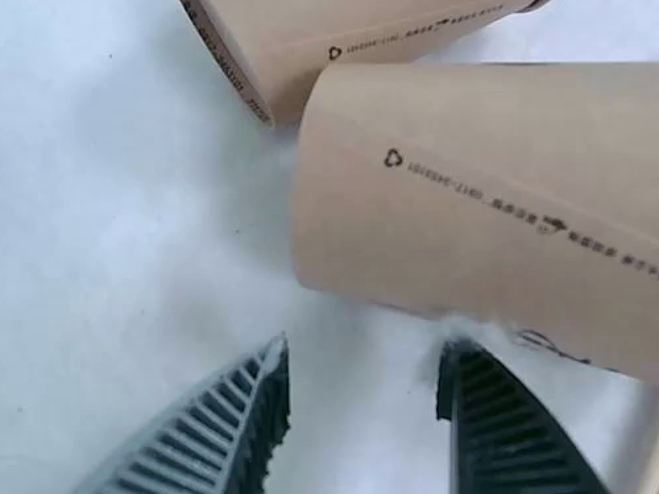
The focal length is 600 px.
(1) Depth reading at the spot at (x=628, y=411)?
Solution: The depth is 5.7 inches.
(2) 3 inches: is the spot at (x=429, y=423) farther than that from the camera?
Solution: Yep
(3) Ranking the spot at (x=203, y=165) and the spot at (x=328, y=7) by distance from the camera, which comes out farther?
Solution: The spot at (x=203, y=165) lies farther out.
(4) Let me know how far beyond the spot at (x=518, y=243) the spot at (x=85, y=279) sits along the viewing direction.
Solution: 1.9 inches more distance.
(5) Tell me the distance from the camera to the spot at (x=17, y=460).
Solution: It's about 5.4 inches away.
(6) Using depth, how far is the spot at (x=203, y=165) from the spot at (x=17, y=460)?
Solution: It's about 3.3 inches.
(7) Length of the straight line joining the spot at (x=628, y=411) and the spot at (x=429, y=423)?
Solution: They're about 1.9 inches apart.
